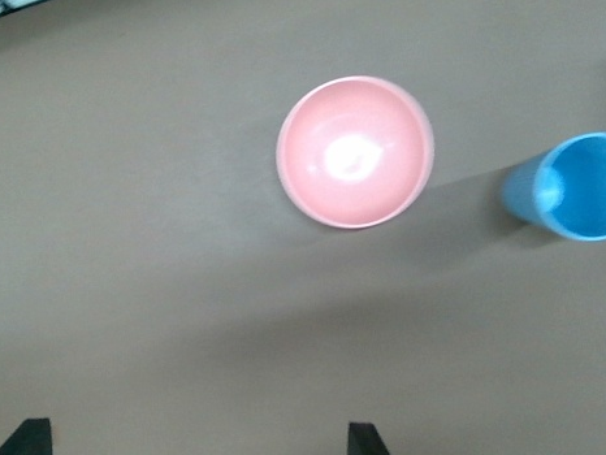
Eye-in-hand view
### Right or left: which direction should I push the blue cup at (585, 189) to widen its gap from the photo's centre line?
right

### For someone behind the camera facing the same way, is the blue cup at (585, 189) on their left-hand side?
no

